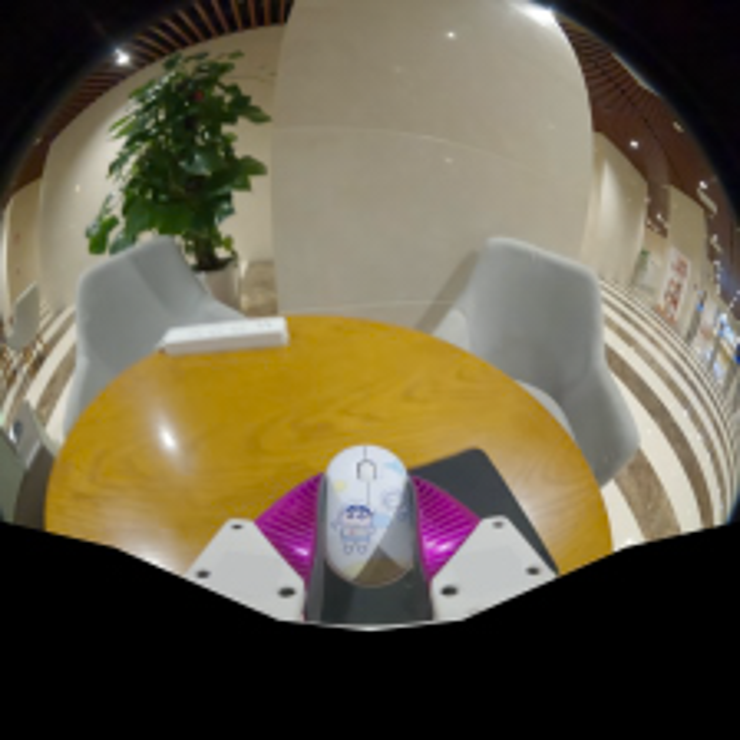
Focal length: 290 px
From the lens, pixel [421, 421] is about 359mm away.
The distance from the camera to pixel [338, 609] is 178mm.
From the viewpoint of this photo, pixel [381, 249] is 896mm away.
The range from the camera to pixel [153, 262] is 776mm.
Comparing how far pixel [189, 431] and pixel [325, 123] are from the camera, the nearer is pixel [189, 431].
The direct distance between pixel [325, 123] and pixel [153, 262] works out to 759mm.
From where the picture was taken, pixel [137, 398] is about 345mm away.
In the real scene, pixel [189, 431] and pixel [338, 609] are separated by 277mm, point to point.
